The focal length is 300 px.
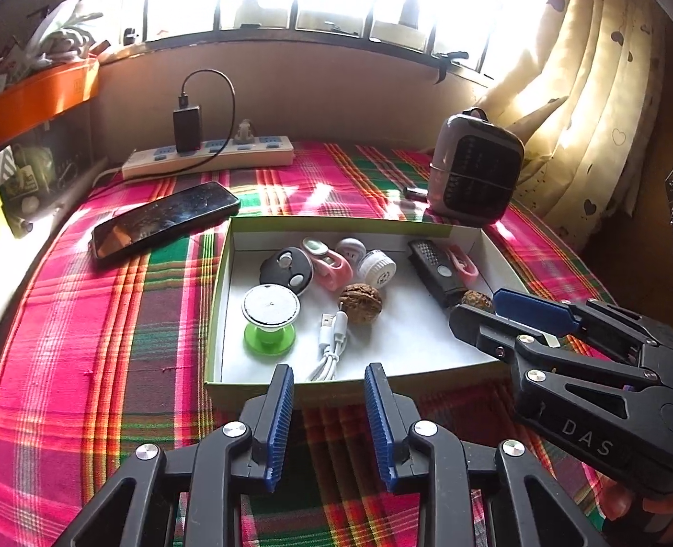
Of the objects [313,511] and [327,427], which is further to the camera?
[327,427]

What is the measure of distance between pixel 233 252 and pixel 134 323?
0.10m

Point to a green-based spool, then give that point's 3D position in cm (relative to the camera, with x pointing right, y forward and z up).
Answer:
[270, 319], at (-3.6, 15.9, -2.5)

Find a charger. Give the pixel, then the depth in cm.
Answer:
[188,130], 34.5 cm

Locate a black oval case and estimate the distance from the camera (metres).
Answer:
[286,267], 0.211 metres

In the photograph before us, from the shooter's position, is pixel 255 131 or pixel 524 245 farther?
pixel 255 131

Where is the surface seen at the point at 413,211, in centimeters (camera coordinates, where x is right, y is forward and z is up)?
(9.4, 35.0, 7.7)

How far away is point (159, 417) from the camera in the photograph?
0.13 metres

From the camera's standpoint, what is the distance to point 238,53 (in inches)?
15.69

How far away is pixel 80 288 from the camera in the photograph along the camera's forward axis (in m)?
0.19

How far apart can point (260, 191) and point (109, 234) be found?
18.1cm

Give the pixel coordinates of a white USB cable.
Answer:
[330, 348]

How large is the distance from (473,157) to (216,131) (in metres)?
0.44

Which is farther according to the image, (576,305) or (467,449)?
(576,305)

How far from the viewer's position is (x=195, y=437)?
0.432 feet

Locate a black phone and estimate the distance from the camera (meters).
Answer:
[165,219], 0.256 meters

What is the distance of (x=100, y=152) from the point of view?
412mm

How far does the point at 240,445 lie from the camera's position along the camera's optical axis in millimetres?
67

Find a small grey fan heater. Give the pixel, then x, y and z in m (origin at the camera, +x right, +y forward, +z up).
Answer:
(474, 168), at (0.162, 0.307, 0.126)

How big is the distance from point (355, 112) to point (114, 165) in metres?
0.48

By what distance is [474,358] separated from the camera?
199 millimetres

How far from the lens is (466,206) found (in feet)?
1.11

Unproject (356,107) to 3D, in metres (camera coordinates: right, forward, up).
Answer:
(0.041, 0.516, 0.328)
